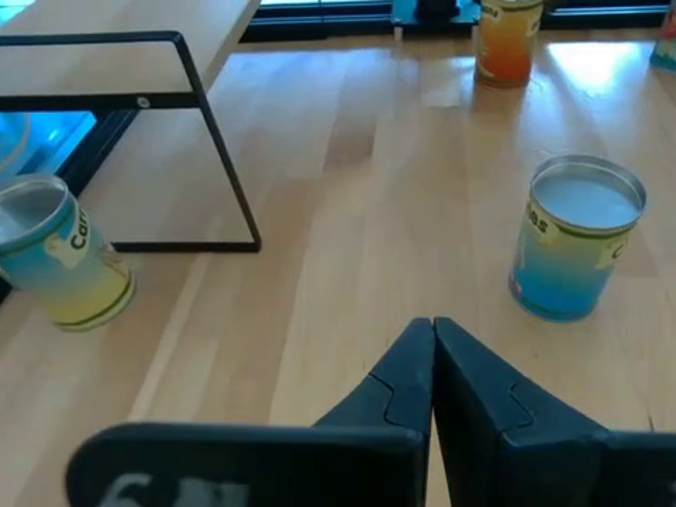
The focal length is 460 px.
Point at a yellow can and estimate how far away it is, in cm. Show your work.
Location: (47, 254)
Endpoints: (17, 287), (81, 210)
Size in pixels = √((81 − 17)² + (287 − 210)²) = 100 px
Real size ≈ 6.4 cm
Distance = focal length × real size / size in pixels = 460 × 6.4 / 100 = 29.4 cm
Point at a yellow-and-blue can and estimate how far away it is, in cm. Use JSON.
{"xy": [576, 234], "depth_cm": 26.3}
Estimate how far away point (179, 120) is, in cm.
52.8
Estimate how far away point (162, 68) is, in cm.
29.4
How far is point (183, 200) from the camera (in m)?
0.436
